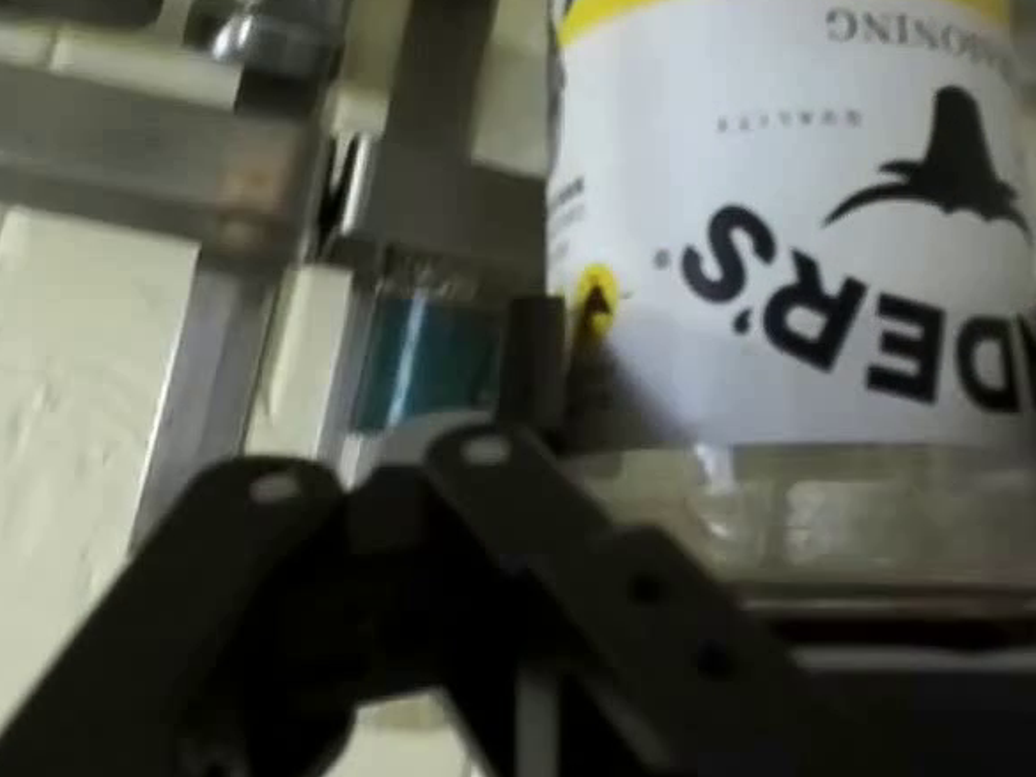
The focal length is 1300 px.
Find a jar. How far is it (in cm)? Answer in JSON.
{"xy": [788, 225], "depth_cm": 14.4}
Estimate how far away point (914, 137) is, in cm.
14.8
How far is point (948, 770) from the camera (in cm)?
8.4
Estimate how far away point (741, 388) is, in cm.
14.1
